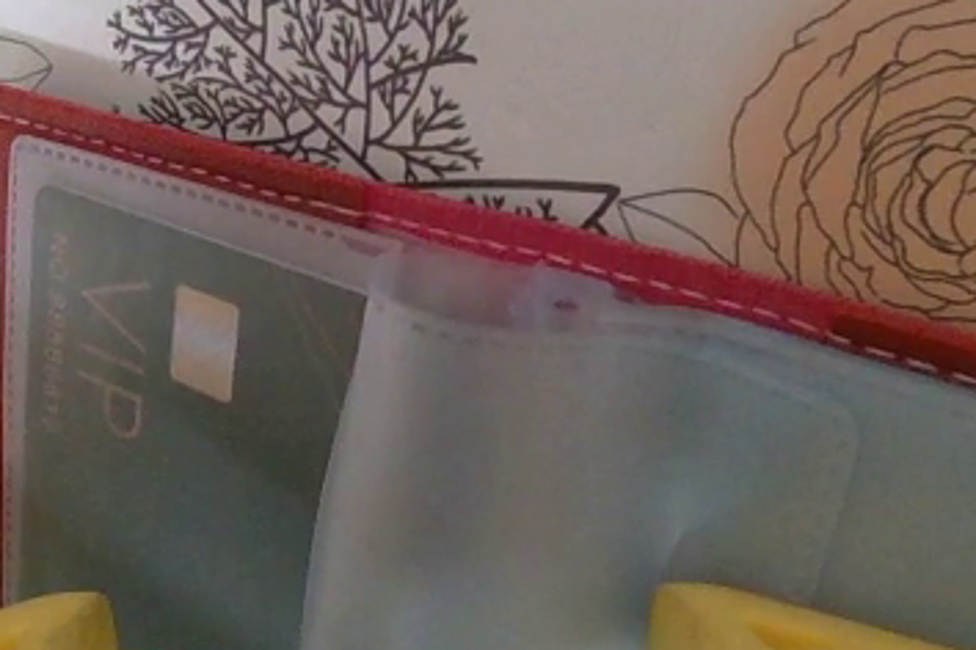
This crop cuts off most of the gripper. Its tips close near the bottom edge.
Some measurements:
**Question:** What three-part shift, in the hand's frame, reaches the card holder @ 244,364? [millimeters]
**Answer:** The fingertips need to go 14 mm left, 12 mm up and 25 mm forward.

